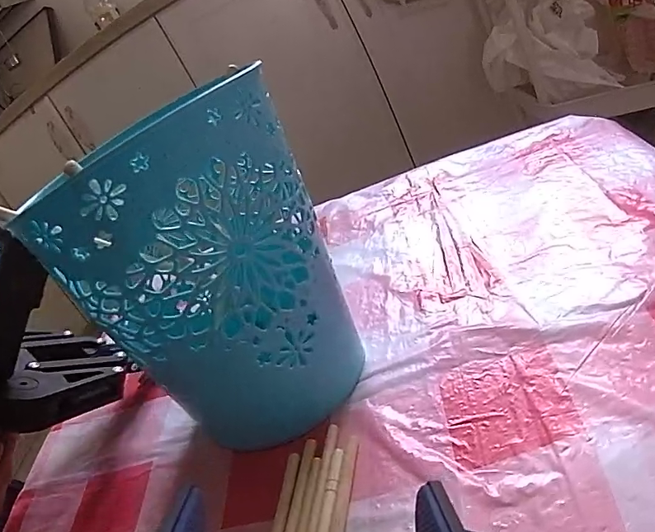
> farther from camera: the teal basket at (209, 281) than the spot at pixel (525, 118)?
No.
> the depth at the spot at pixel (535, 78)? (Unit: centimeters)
Around 70.1 cm.
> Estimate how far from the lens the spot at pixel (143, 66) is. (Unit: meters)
Around 1.048 m.
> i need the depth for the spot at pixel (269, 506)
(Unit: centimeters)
Around 20.6 cm.
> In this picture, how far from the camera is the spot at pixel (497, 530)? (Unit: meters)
Around 0.154 m.
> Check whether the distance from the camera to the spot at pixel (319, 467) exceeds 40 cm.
No.
